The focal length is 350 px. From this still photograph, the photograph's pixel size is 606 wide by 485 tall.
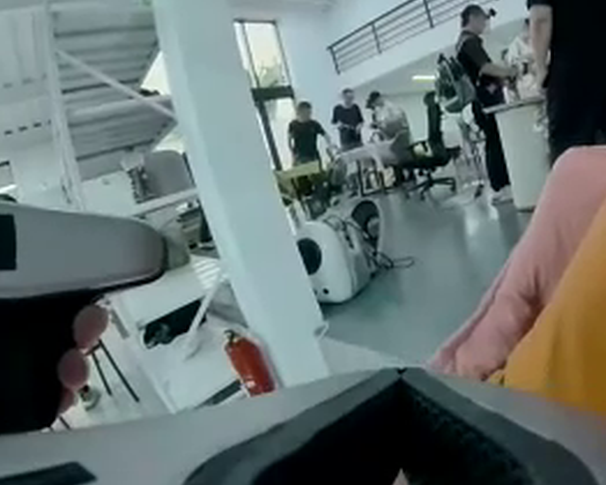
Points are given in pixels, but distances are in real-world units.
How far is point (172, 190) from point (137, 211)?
0.205 metres

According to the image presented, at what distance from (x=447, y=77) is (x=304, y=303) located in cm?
205.7

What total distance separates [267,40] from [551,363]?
25.540 ft

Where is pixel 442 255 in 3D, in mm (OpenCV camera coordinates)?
(780, 84, 1865)

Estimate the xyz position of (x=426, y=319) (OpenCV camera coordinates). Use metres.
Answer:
(0.462, 0.308, 1.279)

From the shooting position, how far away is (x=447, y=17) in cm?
509.3

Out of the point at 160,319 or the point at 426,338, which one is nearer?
the point at 426,338

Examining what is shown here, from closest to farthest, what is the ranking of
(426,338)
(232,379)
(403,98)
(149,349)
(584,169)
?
1. (584,169)
2. (426,338)
3. (232,379)
4. (149,349)
5. (403,98)

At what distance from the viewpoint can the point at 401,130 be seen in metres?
4.277

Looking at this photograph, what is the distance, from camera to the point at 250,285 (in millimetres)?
1365

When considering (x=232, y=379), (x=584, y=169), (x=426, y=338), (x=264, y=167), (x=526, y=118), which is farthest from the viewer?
(x=526, y=118)

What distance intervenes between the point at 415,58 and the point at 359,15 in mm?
1746

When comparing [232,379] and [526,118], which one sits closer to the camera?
[232,379]

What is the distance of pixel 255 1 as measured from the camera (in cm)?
632.3

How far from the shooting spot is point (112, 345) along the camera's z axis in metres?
2.889

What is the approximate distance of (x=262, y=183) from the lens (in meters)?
1.380

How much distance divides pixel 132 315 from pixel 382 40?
685.0 cm

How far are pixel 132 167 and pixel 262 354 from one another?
902 millimetres

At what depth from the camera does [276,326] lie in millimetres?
1414

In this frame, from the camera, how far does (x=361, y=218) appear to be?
6.779 feet

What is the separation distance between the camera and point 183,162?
1609 millimetres

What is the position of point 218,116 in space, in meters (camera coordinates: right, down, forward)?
(-0.327, -0.457, 1.277)

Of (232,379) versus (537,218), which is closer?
(537,218)
